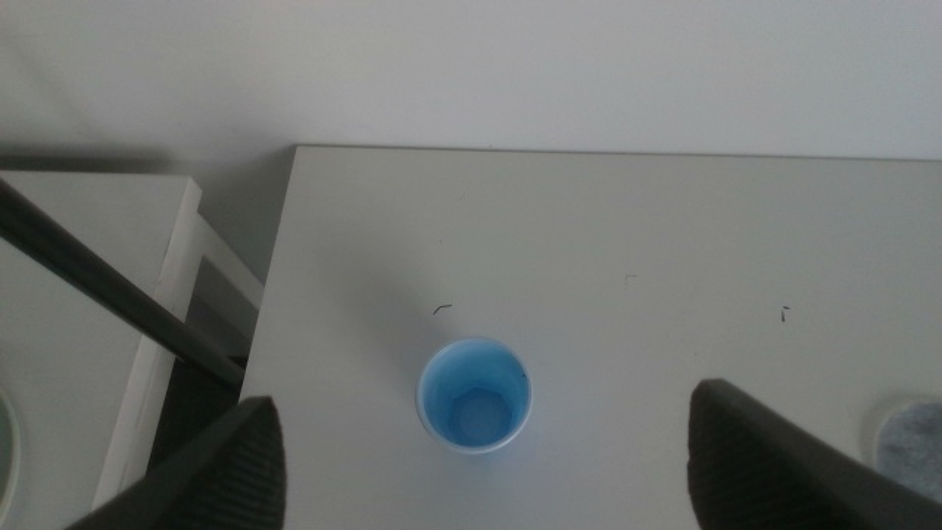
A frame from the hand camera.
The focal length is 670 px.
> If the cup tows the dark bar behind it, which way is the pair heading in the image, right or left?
right
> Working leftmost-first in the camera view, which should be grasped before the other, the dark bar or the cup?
the dark bar
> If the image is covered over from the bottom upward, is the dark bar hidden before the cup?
no
